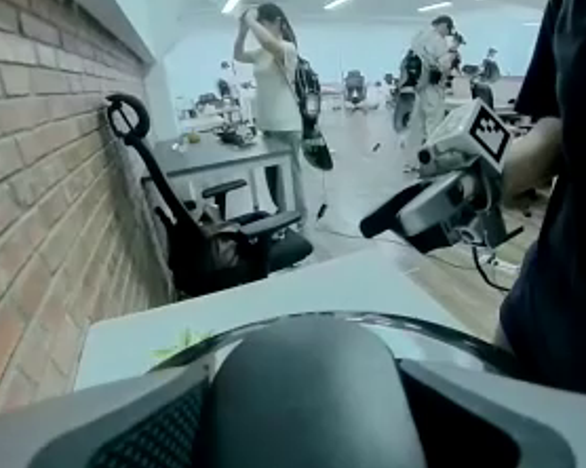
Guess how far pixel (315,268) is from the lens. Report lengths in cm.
Approx. 65.0 centimetres
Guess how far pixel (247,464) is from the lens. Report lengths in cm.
Approx. 8.0 centimetres
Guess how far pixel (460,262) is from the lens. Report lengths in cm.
Approx. 197.8 centimetres
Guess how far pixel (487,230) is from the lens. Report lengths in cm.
Approx. 32.7 centimetres
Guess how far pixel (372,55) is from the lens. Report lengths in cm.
Approx. 370.9 centimetres
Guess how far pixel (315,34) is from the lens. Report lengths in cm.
Approx. 348.7 centimetres
